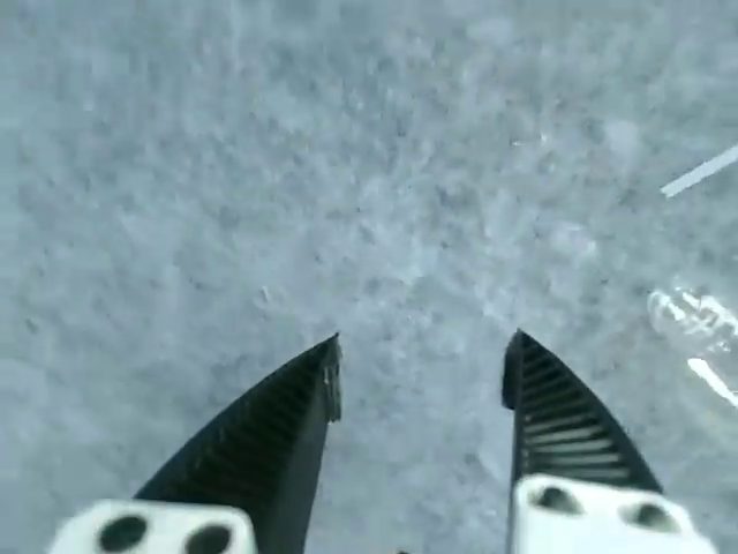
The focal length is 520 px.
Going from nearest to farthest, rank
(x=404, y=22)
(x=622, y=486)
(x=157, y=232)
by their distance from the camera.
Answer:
1. (x=622, y=486)
2. (x=404, y=22)
3. (x=157, y=232)

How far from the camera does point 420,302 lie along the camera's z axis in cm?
15.0

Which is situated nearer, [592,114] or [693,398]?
[592,114]

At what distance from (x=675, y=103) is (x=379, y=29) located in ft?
0.246

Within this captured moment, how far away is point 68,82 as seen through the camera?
0.132 meters

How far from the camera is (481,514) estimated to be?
0.582ft

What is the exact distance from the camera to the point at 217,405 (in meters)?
0.166

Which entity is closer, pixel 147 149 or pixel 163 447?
pixel 147 149

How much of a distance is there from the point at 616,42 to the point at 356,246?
0.081 m

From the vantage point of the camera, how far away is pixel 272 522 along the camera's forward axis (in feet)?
0.263

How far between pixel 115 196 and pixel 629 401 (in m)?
0.161

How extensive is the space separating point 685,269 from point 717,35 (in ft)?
0.195

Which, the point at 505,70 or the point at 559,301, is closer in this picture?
the point at 505,70

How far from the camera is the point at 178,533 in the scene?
0.071 metres

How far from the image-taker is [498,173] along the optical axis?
0.136 meters

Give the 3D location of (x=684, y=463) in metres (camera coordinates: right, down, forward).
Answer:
(0.101, 0.060, 0.167)

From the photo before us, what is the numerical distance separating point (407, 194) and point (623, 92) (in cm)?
5.8

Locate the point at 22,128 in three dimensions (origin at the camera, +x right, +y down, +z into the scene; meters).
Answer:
(-0.091, -0.039, 0.137)

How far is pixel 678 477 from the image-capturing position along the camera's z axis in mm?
169

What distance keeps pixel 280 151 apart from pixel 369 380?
7.2 cm

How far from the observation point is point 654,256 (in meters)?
0.143

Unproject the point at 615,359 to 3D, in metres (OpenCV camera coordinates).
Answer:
(0.073, 0.024, 0.155)

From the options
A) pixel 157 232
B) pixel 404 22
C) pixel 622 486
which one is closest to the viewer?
pixel 622 486
